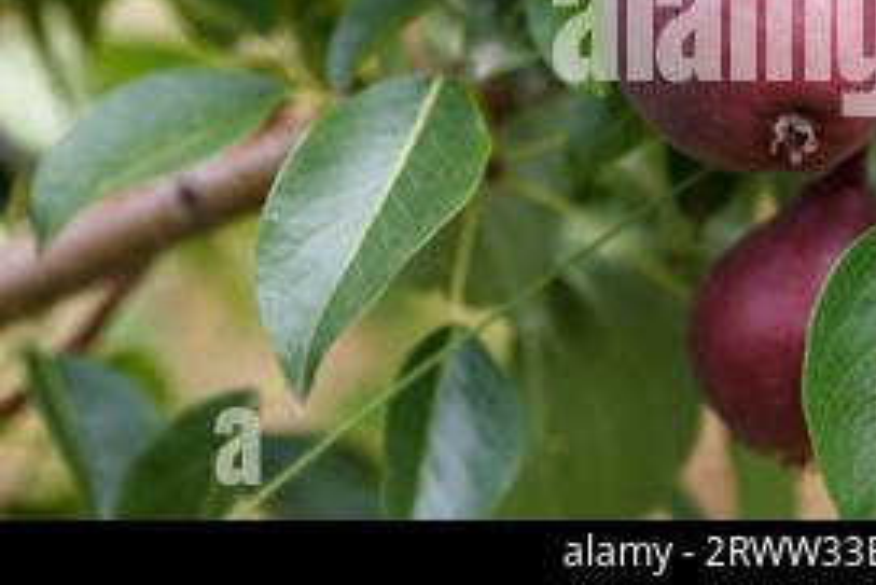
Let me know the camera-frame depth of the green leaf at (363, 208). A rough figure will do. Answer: Roughly 748 millimeters.
